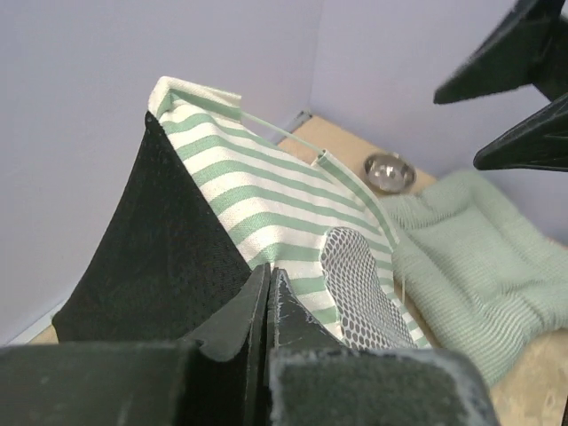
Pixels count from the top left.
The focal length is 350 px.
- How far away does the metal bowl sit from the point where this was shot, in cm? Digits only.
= 79.7
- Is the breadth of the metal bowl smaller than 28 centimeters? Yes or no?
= yes
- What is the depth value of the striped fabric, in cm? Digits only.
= 19.1
